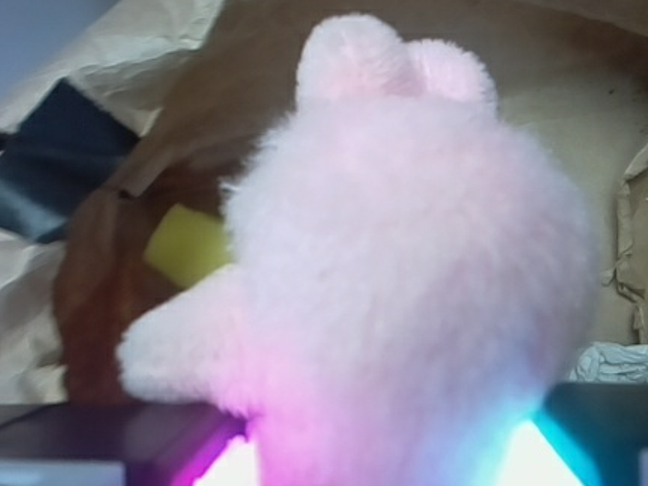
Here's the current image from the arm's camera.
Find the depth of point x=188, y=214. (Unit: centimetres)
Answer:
19.2 centimetres
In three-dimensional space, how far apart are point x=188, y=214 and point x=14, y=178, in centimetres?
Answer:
7.7 centimetres
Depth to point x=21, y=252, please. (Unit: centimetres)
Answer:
11.6 centimetres
